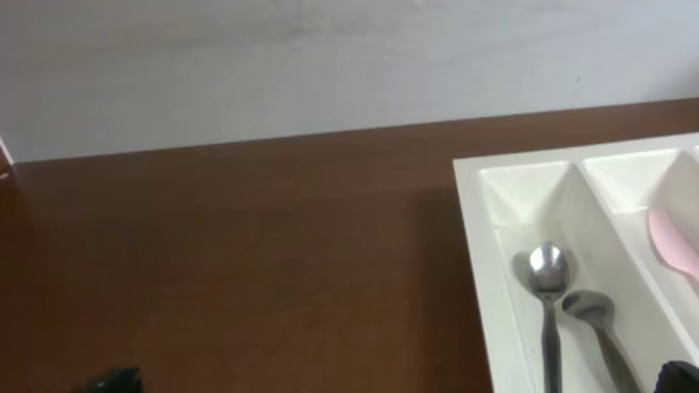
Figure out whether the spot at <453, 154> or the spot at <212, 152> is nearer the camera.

spot at <453, 154>

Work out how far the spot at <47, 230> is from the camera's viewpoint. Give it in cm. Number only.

55.3

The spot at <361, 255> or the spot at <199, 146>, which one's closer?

spot at <361, 255>

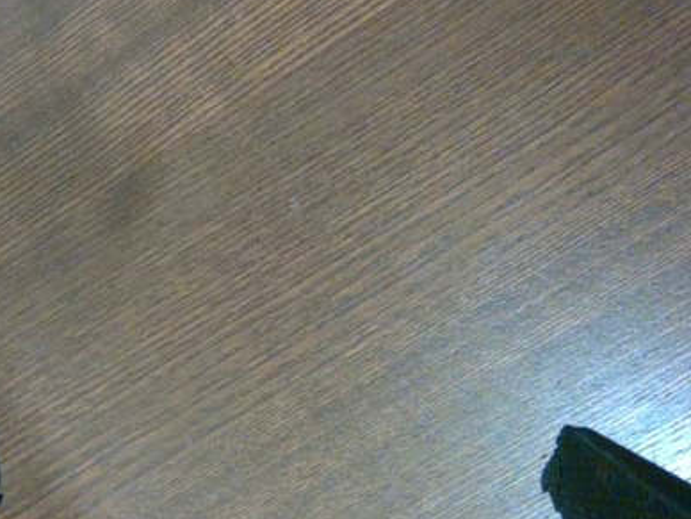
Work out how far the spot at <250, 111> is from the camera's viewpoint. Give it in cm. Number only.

22.3

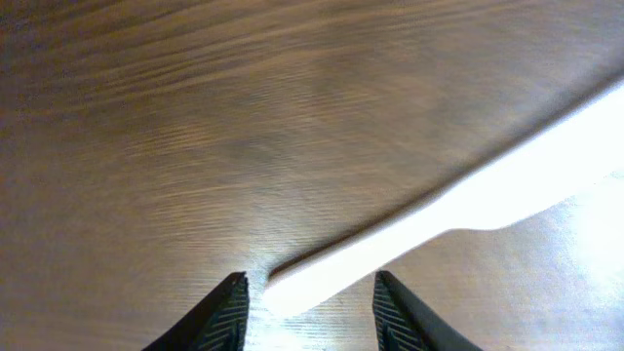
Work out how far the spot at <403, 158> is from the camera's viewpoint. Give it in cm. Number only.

11.7

